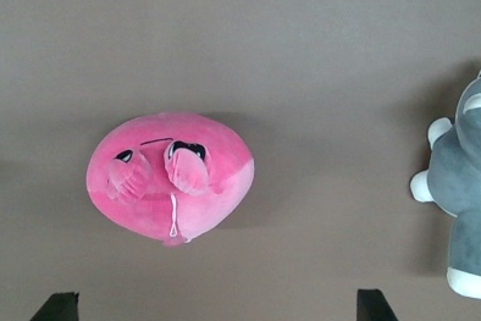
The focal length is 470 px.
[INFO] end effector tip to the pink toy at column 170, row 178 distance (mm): 285
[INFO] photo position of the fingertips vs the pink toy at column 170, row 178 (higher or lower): lower
